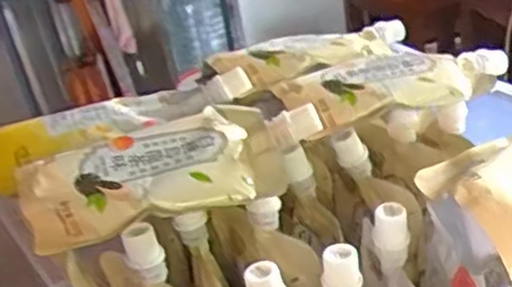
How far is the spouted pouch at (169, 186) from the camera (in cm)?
35.9
